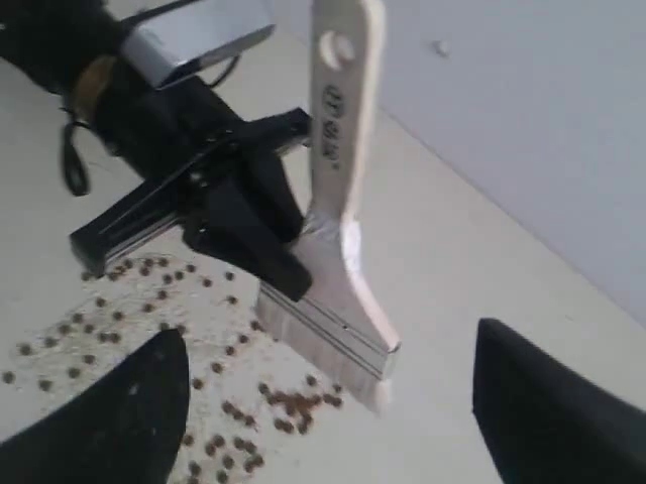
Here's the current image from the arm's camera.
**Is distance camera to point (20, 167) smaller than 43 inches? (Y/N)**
Y

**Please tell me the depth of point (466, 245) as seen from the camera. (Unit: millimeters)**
Point (466, 245) sits about 563 millimeters away.

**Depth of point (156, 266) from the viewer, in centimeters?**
Roughly 48.1 centimeters.

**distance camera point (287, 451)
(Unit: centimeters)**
Approximately 40.4 centimeters.

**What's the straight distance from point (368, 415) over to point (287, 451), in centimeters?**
The distance is about 7.6 centimeters.

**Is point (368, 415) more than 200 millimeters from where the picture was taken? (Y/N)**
Y

